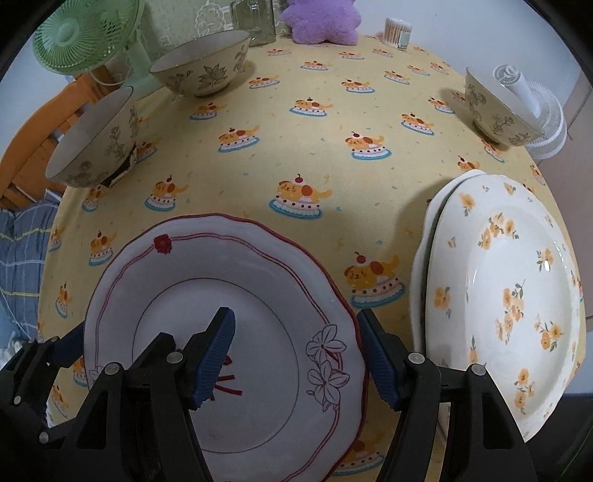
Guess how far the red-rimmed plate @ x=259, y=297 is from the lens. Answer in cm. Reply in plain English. It's about 12.5 centimetres away.
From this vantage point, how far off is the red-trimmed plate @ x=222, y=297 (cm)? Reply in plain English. About 13.1 centimetres from the camera.
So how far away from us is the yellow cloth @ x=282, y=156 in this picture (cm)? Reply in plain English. About 17.6 centimetres.
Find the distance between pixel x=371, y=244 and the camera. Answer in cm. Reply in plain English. Depth: 14.6 centimetres.
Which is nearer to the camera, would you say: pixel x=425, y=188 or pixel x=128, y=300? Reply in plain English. Pixel x=128, y=300 is nearer.
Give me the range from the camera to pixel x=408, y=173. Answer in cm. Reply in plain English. I'd estimate 16.6 centimetres.
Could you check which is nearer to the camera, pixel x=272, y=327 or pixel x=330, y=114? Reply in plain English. That's pixel x=272, y=327.
